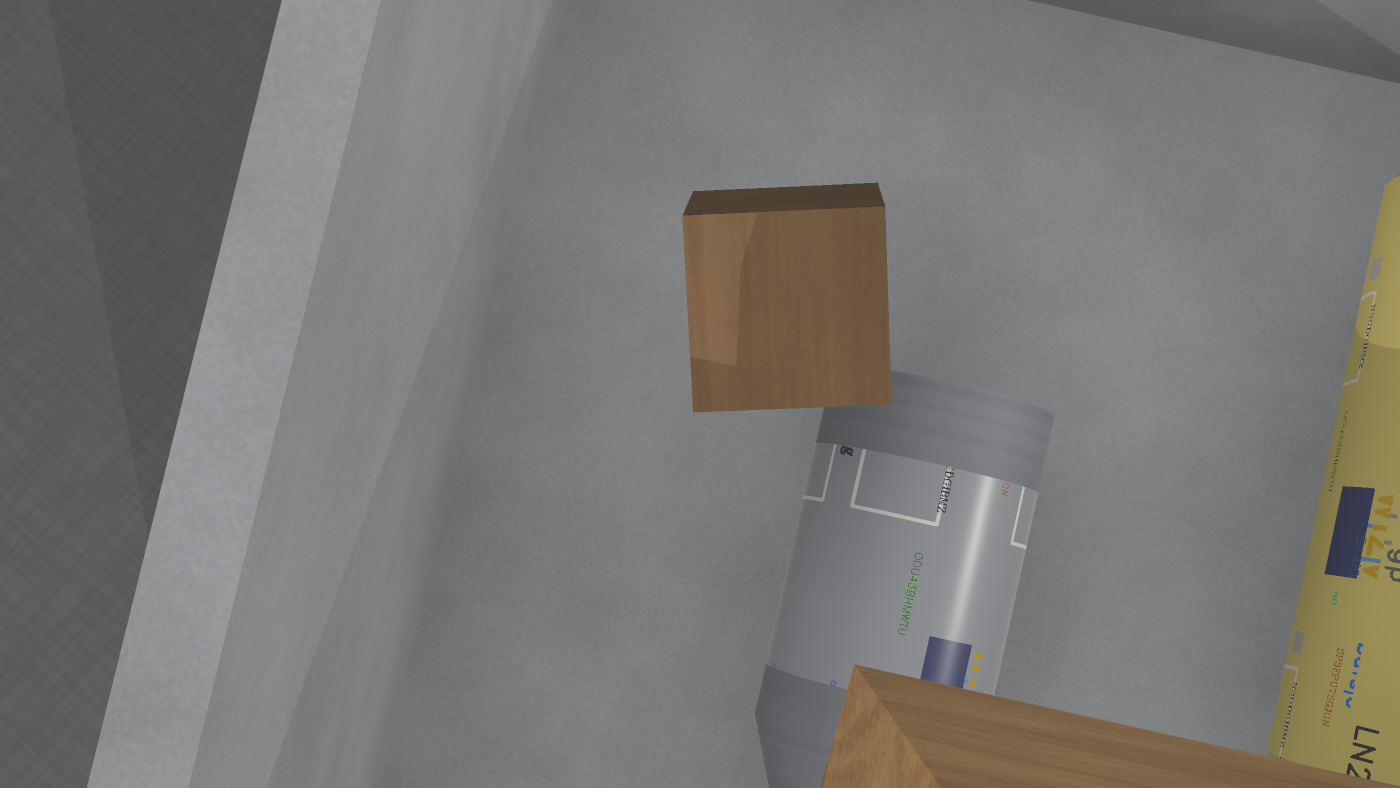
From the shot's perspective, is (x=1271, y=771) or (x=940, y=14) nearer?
(x=1271, y=771)

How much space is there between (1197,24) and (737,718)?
0.17m

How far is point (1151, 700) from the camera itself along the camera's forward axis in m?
0.39

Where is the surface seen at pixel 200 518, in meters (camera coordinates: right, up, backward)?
(-0.058, -0.015, -0.230)

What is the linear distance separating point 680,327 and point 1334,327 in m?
0.13

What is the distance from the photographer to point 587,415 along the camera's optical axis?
39.8 cm

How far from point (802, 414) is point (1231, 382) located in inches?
3.42

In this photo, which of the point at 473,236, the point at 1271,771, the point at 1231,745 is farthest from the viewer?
the point at 1231,745

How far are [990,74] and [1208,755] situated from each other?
0.16 metres

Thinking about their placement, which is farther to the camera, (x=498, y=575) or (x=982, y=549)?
(x=498, y=575)

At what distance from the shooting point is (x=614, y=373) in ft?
1.31

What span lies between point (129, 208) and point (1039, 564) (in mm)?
199

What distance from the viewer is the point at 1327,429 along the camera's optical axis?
398 mm

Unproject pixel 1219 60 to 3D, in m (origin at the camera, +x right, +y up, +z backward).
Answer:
(0.106, 0.068, -0.403)

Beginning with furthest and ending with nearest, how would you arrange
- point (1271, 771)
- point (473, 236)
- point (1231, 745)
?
point (1231, 745)
point (473, 236)
point (1271, 771)

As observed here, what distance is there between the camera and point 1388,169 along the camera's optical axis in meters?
0.40

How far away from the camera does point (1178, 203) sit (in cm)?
40.1

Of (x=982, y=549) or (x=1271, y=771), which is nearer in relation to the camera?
(x=1271, y=771)

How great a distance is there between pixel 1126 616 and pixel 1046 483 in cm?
3.1

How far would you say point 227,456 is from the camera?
0.757ft

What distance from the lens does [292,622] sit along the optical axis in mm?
267

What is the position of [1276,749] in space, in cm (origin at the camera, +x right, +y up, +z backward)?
(10.3, -6.4, -35.4)

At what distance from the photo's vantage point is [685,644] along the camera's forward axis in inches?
15.56
